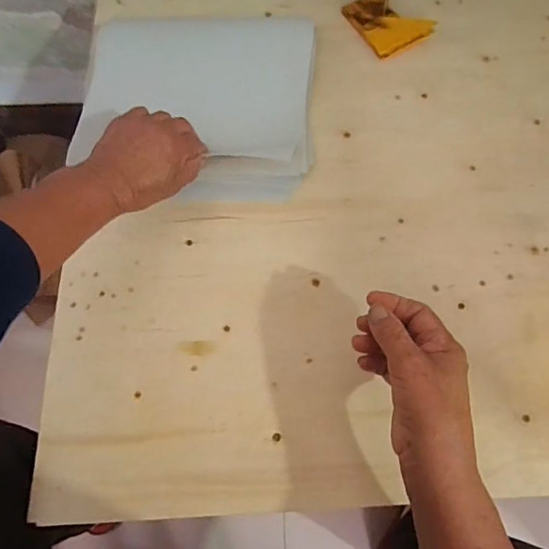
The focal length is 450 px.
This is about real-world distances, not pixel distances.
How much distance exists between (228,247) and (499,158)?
31.1cm

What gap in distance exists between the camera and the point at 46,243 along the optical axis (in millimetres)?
327

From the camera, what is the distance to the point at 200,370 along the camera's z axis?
1.380 ft

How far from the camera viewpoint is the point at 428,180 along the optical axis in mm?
478

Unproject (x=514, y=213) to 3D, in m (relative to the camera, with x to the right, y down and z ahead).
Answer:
(0.251, -0.064, 0.460)

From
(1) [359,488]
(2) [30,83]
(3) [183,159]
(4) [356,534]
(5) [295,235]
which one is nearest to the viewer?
(1) [359,488]

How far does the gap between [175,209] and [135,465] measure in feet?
0.798

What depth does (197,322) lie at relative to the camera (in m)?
0.436

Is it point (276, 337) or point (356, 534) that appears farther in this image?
point (356, 534)

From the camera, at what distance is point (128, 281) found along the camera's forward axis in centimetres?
45.5

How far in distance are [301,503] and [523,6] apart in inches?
25.04

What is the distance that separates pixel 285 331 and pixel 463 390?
0.565ft

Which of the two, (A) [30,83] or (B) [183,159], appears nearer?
(B) [183,159]

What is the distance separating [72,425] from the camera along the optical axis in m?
0.406

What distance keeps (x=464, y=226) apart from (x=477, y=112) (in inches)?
5.69

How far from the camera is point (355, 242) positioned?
457 mm

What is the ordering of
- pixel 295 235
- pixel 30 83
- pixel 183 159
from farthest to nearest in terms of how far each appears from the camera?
pixel 30 83 → pixel 295 235 → pixel 183 159

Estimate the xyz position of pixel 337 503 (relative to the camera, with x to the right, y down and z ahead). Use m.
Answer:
(0.052, 0.189, 0.377)

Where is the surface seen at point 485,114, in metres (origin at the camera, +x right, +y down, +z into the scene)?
(0.240, -0.181, 0.498)

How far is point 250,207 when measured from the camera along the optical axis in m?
0.473

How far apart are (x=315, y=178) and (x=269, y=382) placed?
0.222 metres

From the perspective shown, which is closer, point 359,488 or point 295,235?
point 359,488

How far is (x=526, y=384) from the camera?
1.312ft
